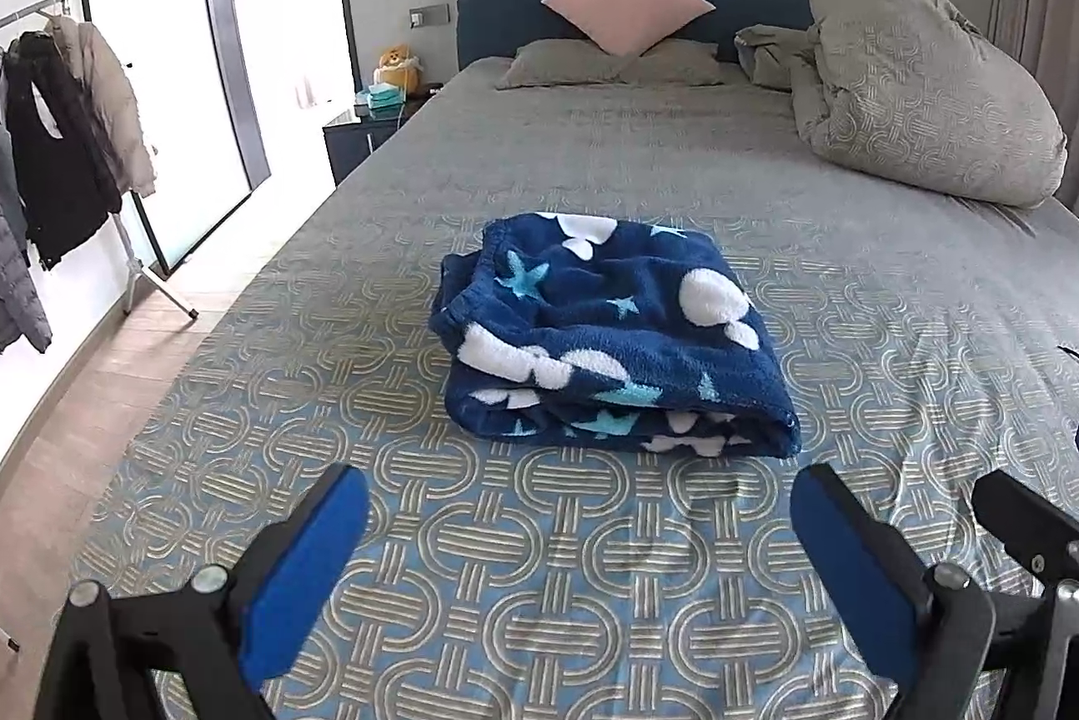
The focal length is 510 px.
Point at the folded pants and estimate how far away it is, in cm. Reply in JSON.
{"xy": [612, 342], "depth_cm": 37.7}
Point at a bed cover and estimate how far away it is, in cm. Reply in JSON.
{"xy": [599, 634], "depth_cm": 28.0}
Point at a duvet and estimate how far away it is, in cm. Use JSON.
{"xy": [925, 100], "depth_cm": 76.1}
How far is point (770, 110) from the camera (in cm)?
120.4
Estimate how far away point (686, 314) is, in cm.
41.5
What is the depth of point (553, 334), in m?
0.381
